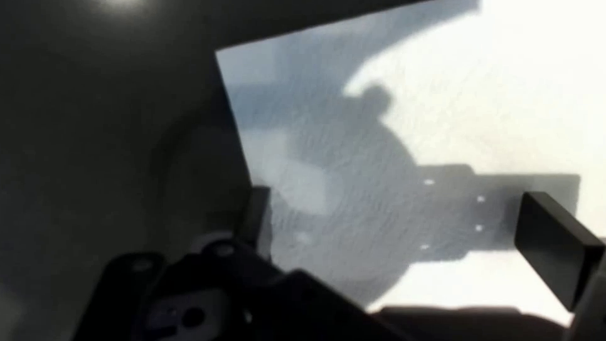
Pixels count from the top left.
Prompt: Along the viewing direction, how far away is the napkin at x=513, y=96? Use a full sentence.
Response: The depth at the napkin at x=513, y=96 is 15.2 cm.

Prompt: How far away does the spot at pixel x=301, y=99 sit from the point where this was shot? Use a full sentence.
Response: Measured from the camera, the spot at pixel x=301, y=99 is 15.0 cm away.

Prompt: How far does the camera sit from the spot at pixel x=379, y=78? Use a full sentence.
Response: The spot at pixel x=379, y=78 sits 14.9 cm from the camera.

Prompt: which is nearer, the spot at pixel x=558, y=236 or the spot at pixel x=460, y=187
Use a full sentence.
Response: Looking at the spot at pixel x=558, y=236 and the spot at pixel x=460, y=187, the camera sits closer to the spot at pixel x=558, y=236.

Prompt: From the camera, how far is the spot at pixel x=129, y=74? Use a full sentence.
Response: The photo places the spot at pixel x=129, y=74 at a depth of 14.6 cm.

